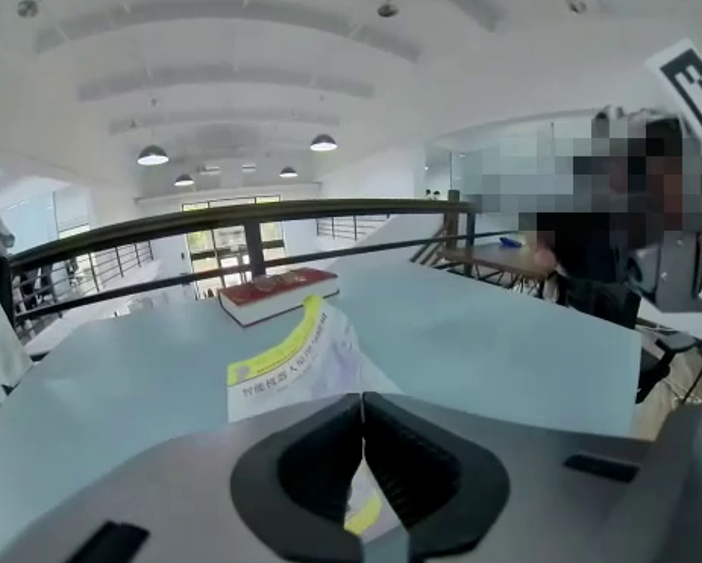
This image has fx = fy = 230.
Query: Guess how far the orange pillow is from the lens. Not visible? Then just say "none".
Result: none
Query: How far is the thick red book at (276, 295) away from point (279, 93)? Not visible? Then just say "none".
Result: 5.472 metres
